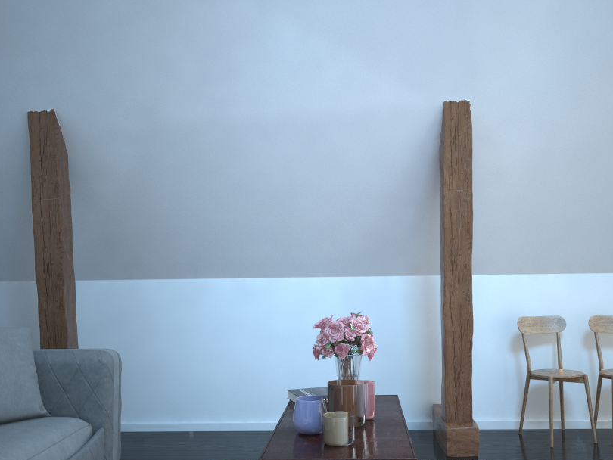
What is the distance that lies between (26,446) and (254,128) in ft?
6.15

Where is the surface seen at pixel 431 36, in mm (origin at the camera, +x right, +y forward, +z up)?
(619, 3277, 956)

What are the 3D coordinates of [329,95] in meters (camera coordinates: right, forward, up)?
(0.12, 3.50, 0.70)

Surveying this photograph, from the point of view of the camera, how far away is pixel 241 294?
4.30 meters

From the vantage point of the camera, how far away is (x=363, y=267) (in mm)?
4201

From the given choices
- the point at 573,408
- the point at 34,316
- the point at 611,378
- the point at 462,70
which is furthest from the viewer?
the point at 34,316

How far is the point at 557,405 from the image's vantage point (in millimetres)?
4104

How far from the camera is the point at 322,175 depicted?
380 cm

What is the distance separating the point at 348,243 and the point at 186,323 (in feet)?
3.81

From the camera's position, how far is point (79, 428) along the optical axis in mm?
3138

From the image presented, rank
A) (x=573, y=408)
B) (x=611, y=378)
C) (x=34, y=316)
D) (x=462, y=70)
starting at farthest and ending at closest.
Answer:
(x=34, y=316) > (x=573, y=408) > (x=611, y=378) > (x=462, y=70)

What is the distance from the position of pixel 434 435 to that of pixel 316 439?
7.22 ft

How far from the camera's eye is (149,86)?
3529 mm

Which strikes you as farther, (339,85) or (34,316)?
(34,316)

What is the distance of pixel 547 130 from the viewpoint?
3551 millimetres

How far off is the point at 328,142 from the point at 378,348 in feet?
4.52

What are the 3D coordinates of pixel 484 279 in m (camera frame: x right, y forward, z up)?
(1.12, 4.19, -0.31)

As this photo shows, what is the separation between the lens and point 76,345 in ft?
12.8

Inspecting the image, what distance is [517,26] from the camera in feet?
10.6

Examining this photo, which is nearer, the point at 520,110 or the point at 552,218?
the point at 520,110

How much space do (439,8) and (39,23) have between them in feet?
6.44

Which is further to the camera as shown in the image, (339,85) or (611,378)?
(611,378)

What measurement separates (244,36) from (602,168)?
208 centimetres
